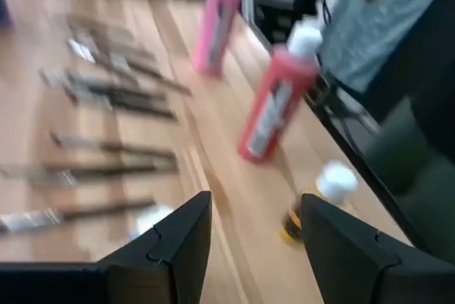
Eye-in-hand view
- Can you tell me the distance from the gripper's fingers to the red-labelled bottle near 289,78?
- 205mm
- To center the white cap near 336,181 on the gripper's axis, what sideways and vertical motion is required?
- right 75mm / down 40mm
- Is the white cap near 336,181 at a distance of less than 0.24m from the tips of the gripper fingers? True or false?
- true
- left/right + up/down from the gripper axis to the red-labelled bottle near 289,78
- right 46mm / up 36mm
